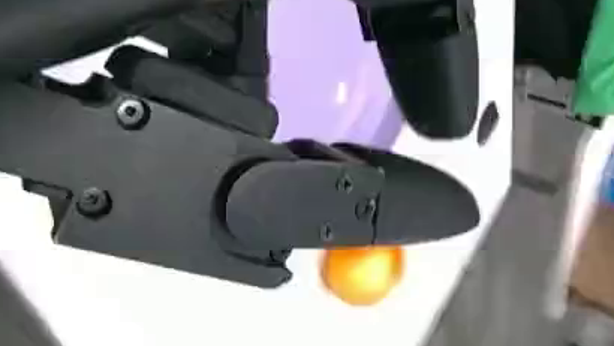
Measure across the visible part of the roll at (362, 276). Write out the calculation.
Physical size: about 6.7 cm
Edge pixels: (319, 276), (402, 276)
Size in the image = 402 - 319 = 83 px
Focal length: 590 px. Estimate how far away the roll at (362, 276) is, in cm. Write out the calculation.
Distance from the camera = focal length * physical size / size in the image = 590 * 6.7 / 83 = 47.6 cm
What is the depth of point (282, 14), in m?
0.341
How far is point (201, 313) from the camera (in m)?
0.358
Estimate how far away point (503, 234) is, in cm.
340.5
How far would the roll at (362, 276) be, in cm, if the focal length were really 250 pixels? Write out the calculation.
Distance from the camera = focal length * physical size / size in the image = 250 * 6.7 / 83 = 20.2 cm
